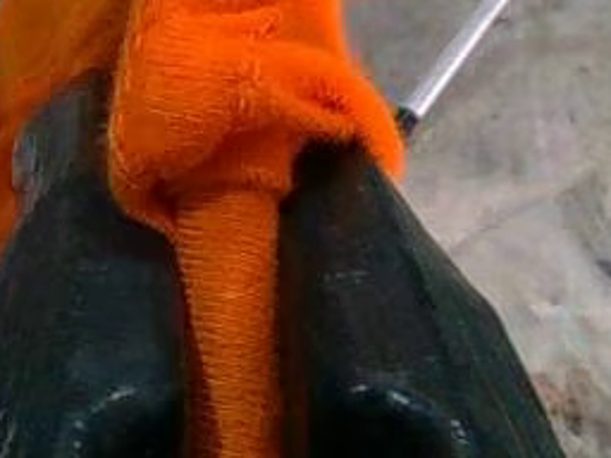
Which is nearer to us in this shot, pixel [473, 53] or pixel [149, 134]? Pixel [149, 134].
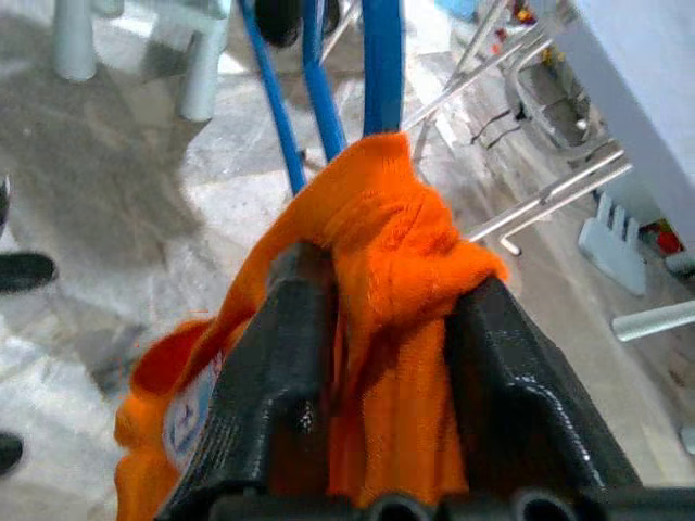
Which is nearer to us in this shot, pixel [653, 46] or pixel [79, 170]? Pixel [653, 46].
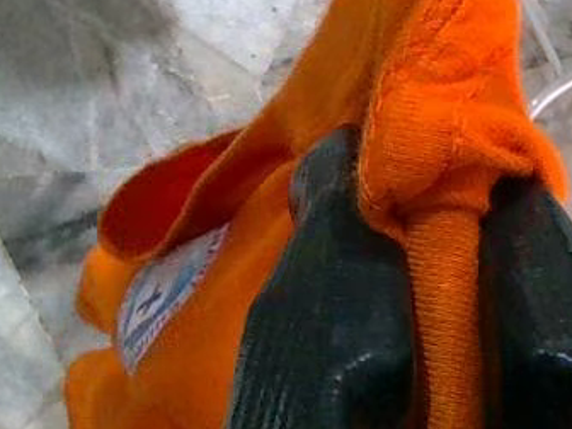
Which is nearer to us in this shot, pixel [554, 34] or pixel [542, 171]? Pixel [542, 171].
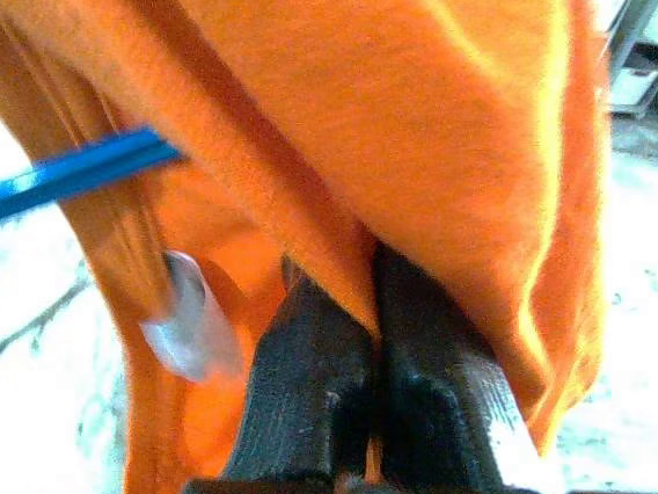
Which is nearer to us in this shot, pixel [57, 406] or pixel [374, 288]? Pixel [374, 288].
